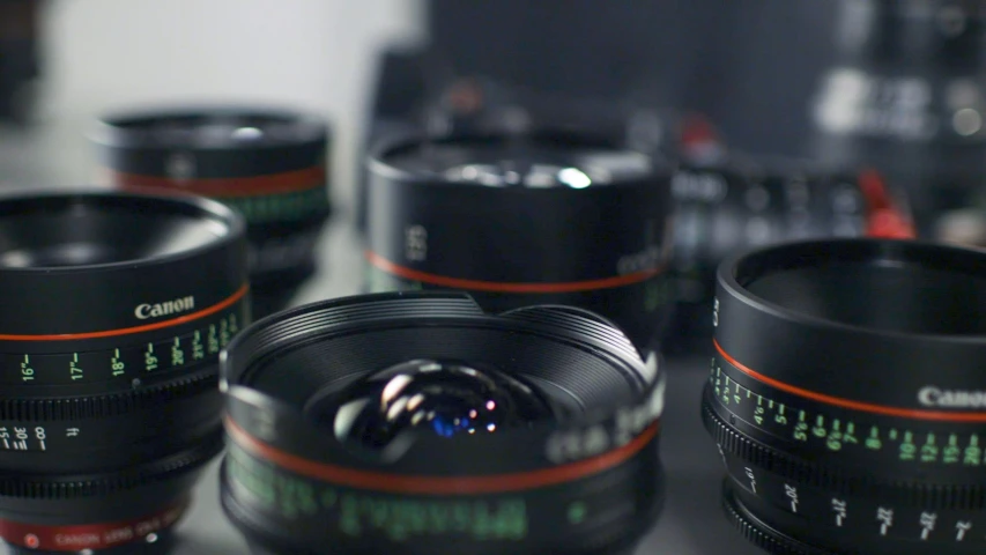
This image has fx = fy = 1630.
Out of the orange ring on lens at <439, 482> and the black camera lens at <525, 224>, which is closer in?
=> The orange ring on lens is closer to the camera.
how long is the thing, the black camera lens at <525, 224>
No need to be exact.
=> It comes to about 0.11 m.
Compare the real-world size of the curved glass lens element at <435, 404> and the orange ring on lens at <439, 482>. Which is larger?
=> In real life, the orange ring on lens.
